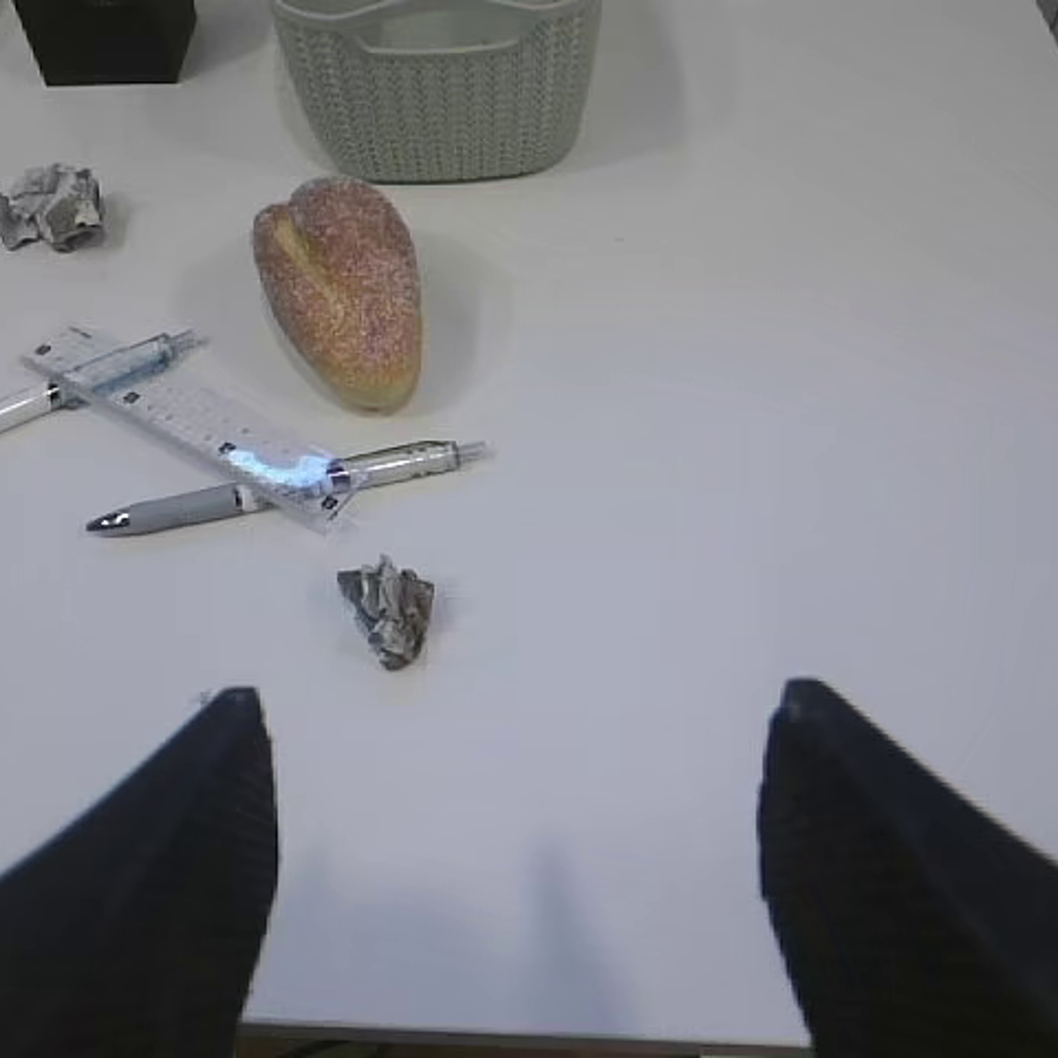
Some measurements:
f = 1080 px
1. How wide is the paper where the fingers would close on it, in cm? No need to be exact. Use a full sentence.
A gripper closing on the paper needs an opening of about 3cm.
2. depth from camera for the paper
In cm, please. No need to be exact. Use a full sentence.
From where the picture was taken, the paper is about 36cm away.
